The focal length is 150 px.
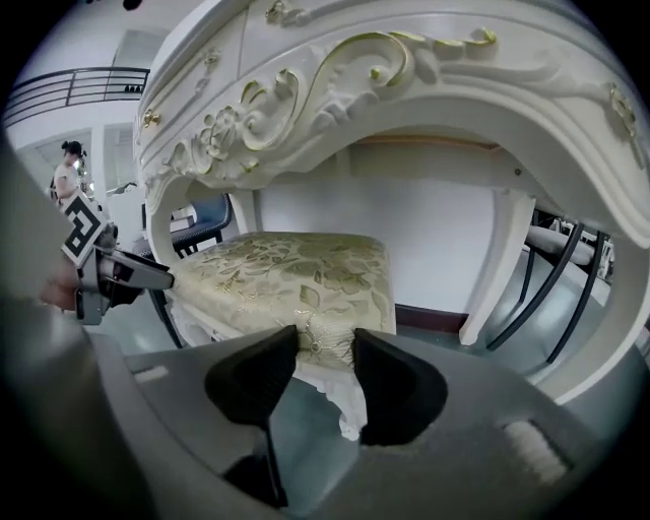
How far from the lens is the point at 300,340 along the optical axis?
0.315 ft

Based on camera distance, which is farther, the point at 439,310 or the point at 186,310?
the point at 439,310

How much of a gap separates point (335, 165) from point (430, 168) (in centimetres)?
27.5

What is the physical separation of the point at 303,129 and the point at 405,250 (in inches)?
18.93

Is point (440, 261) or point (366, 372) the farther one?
point (440, 261)

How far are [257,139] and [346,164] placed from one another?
0.42 meters

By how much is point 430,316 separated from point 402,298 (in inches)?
5.39

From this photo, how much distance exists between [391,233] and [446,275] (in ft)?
0.78

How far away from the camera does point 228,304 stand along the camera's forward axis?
0.356ft

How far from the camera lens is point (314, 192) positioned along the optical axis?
0.51 meters

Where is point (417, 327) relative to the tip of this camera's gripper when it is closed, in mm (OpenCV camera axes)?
(382, 242, 433)

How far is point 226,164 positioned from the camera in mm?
95

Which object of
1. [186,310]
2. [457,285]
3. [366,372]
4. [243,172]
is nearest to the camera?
[366,372]

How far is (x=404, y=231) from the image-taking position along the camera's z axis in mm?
440

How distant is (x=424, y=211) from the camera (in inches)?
15.53

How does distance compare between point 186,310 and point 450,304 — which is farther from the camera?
point 450,304

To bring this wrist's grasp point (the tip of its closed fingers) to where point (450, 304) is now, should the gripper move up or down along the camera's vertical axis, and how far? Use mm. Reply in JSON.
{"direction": "down", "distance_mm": 126}

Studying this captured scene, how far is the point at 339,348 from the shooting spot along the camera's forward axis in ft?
0.29

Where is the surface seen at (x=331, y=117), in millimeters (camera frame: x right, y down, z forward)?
(3, -67, 59)

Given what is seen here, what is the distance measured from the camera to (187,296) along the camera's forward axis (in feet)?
0.41

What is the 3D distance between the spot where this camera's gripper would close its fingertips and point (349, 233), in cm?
44.0

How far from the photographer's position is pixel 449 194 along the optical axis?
1.129 feet

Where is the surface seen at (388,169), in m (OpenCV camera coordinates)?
(0.177, -0.245, 0.385)

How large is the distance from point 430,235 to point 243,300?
49.5cm

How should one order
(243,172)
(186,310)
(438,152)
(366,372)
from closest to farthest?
(366,372) → (243,172) → (186,310) → (438,152)

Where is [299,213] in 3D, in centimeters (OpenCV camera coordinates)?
(-10.3, -15.9, 56.9)

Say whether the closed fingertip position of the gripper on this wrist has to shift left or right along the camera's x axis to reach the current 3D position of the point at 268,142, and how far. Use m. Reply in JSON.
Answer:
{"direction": "left", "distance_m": 0.027}
